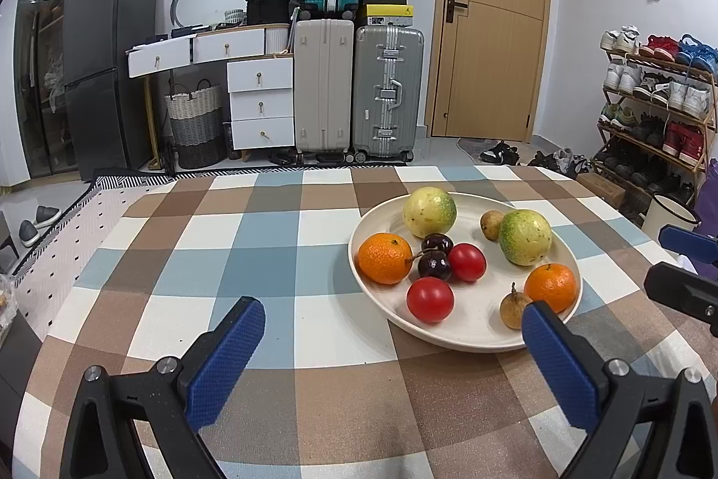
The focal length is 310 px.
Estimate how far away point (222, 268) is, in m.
0.235
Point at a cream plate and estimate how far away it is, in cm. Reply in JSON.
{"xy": [474, 326], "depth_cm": 20.2}
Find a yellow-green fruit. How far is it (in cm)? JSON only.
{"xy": [429, 209], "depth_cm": 26.5}
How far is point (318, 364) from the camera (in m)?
0.171
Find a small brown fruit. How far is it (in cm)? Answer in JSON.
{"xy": [513, 304], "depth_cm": 19.3}
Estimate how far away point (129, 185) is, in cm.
123.5
